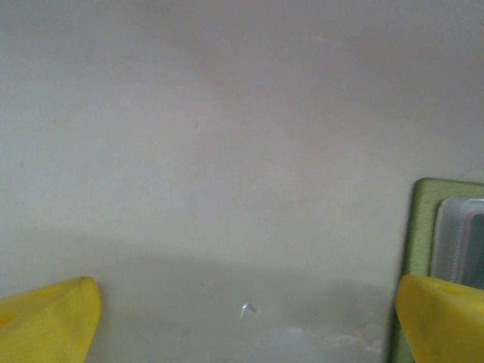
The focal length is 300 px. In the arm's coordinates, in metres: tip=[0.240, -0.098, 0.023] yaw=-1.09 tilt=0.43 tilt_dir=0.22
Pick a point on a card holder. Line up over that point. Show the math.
Card holder: at (417, 227)
Where the gripper would land: (244, 281)
Offset right in the image ≈ 0.062 m
Offset up in the image ≈ 0.017 m
Image right, in the arm's axes = (cos(yaw), sin(yaw)) = (cos(-1.09), sin(-1.09)) = (0.462, -0.887)
Image up, in the arm's axes = (-sin(yaw), cos(yaw)) = (0.887, 0.462)
Move = offset right × image right + offset up × image up = 0.062 × (0.462, -0.887) + 0.017 × (0.887, 0.462) = (0.044, -0.047) m
New position = tip + move = (0.240, -0.098) + (0.044, -0.047) = (0.284, -0.145) m
Length of the move = √(0.044² + (-0.047)²) = 0.064 m
Lined up already (within 0.02 m)? 0.064 ≥ 0.02, so no
